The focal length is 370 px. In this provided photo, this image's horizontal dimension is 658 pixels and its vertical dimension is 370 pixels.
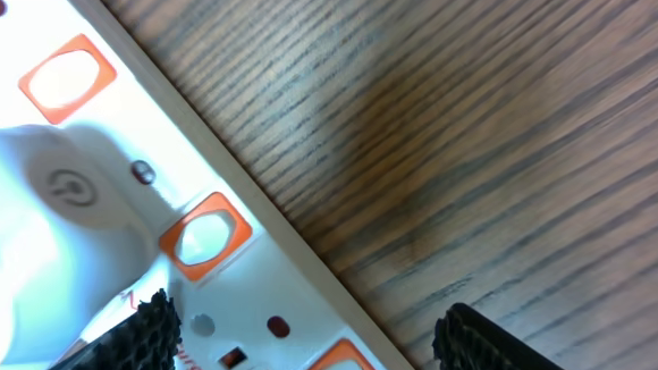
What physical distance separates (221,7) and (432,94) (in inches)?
2.70

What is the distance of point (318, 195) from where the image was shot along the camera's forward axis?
0.389 ft

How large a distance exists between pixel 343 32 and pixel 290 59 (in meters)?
0.017

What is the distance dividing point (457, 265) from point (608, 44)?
0.075m

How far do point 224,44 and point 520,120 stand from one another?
91 mm

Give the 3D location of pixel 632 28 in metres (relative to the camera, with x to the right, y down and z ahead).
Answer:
(0.082, -0.042, 0.101)

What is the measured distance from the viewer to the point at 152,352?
2.97 inches

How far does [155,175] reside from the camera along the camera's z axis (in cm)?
9.7

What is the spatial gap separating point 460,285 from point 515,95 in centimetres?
6.1

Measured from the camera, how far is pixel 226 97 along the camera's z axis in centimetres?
11.5

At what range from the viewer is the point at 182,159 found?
9.8 centimetres

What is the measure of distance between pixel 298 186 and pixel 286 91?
0.099 feet

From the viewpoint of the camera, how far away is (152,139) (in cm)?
9.7

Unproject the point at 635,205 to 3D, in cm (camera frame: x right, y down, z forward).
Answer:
(9.0, 0.6, 11.0)

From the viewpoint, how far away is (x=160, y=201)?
0.320ft

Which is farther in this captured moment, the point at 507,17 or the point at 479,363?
the point at 507,17

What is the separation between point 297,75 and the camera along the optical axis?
0.112m

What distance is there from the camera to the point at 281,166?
0.387ft

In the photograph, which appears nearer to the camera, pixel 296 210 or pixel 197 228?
pixel 197 228

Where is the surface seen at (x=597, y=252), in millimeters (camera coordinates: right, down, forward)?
(82, 21, 114)

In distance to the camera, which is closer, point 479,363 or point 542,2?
point 479,363
